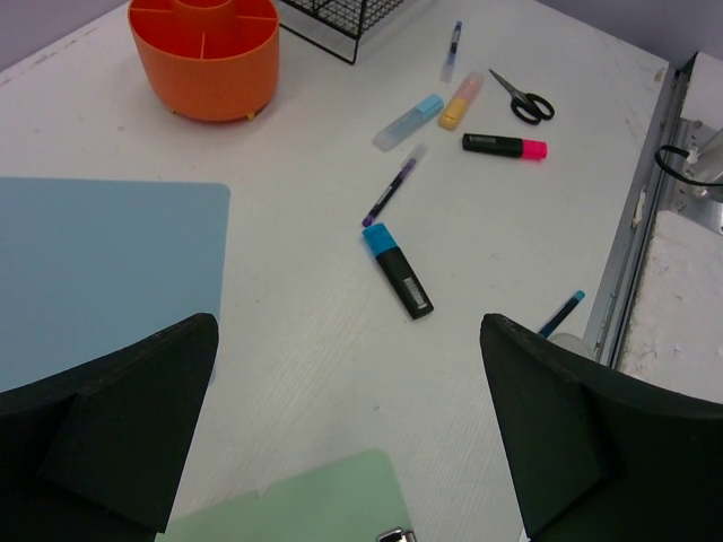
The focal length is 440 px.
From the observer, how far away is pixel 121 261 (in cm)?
40.6

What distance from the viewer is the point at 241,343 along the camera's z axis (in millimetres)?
386

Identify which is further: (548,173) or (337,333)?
(548,173)

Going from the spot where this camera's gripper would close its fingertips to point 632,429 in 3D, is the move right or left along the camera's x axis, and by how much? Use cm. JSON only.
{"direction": "right", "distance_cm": 4.7}

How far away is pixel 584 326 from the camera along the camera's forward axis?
448 mm

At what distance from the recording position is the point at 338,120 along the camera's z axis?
0.534 metres

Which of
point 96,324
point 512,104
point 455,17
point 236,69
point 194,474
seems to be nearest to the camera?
point 194,474

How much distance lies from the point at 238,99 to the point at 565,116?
1.427ft

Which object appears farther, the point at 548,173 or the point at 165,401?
the point at 548,173

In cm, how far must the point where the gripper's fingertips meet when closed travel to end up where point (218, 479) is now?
25.3

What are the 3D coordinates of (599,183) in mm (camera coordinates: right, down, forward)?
(296, -117, 552)

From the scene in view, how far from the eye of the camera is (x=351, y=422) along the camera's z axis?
0.368 meters

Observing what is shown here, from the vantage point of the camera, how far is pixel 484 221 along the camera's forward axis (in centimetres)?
49.3

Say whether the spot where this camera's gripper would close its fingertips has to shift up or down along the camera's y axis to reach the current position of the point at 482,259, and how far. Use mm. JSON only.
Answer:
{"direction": "up", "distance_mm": 35}

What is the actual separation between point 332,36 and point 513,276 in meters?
0.415

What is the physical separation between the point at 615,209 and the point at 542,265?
145 mm

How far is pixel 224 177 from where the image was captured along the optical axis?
469 mm

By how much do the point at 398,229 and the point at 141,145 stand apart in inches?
11.48

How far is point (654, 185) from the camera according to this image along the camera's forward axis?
1.850ft

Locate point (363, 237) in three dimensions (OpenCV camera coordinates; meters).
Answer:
(-0.002, -0.040, 0.458)

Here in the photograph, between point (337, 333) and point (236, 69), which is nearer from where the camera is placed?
point (337, 333)

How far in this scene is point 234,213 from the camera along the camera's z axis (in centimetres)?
44.9

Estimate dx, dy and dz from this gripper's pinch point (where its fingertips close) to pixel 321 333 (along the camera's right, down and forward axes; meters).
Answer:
(-0.033, 0.035, 0.252)

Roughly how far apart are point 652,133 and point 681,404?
0.690m

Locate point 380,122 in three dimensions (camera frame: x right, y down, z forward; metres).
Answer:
(0.019, -0.190, 0.544)

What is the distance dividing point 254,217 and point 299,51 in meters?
0.278

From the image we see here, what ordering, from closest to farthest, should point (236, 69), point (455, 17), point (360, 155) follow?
point (236, 69) → point (360, 155) → point (455, 17)
